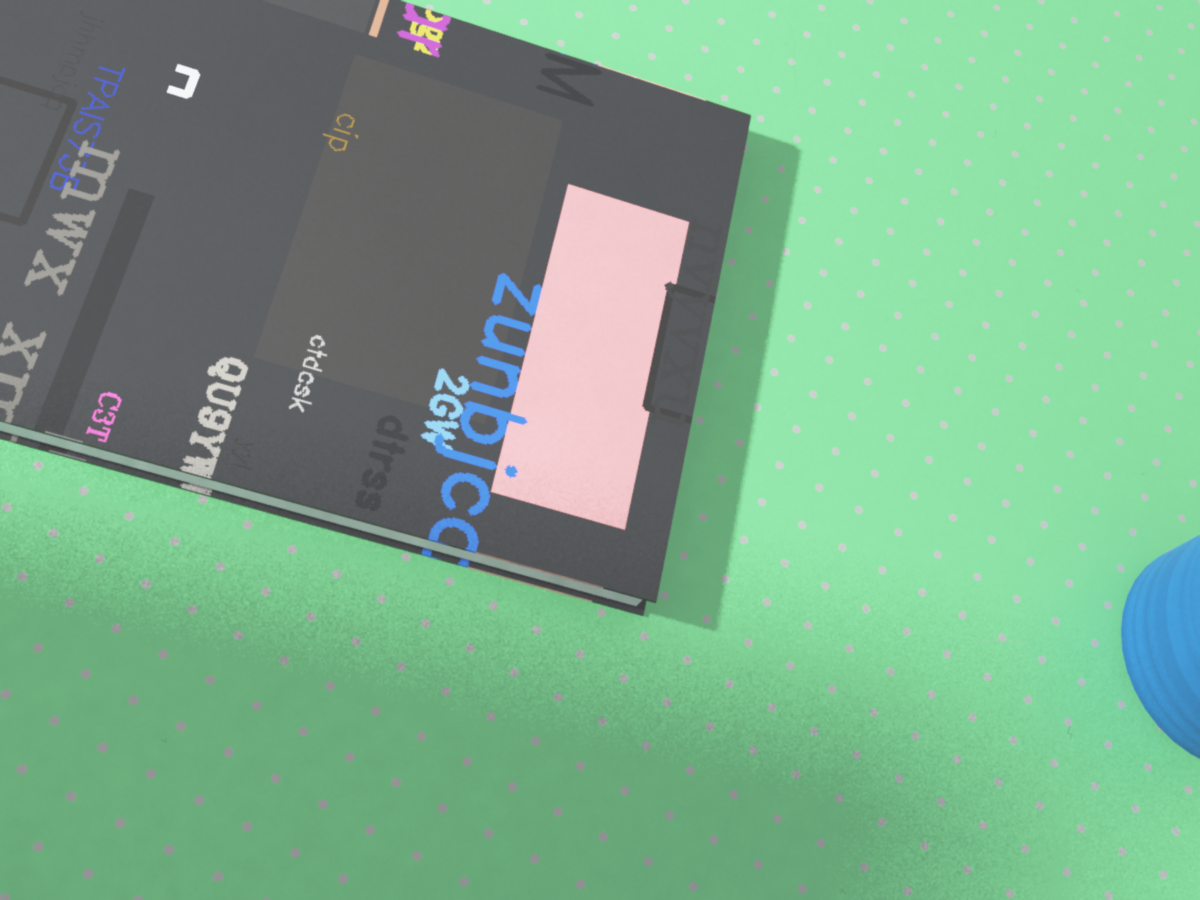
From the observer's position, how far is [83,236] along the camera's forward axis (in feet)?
1.054

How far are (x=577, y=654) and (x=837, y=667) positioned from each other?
0.059 meters

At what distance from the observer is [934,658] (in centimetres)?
34.5

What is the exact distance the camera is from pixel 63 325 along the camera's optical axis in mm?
313

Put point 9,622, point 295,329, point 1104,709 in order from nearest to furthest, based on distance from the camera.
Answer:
point 9,622 < point 295,329 < point 1104,709

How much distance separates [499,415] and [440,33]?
98mm

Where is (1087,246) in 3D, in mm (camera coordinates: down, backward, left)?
(-53, -400, -127)

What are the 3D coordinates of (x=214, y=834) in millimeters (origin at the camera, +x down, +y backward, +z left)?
(74, -295, 74)

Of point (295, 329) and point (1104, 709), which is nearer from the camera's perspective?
point (295, 329)

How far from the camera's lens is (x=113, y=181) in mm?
328

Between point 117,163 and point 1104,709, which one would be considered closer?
point 117,163

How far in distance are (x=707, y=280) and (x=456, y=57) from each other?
0.079 meters

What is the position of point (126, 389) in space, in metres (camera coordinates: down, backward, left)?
(-0.012, -0.311, 0.096)

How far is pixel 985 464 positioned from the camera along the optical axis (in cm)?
36.7

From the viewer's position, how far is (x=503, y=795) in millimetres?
311

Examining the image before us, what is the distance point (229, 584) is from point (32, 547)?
39 mm

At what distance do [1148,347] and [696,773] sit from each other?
0.168 metres

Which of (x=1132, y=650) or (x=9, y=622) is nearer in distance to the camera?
(x=9, y=622)

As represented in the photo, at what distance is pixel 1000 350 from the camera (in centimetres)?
38.1

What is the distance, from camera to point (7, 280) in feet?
1.029

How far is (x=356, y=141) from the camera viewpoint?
34.6 centimetres

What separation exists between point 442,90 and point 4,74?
0.312ft

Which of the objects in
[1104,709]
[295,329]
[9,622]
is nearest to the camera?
[9,622]
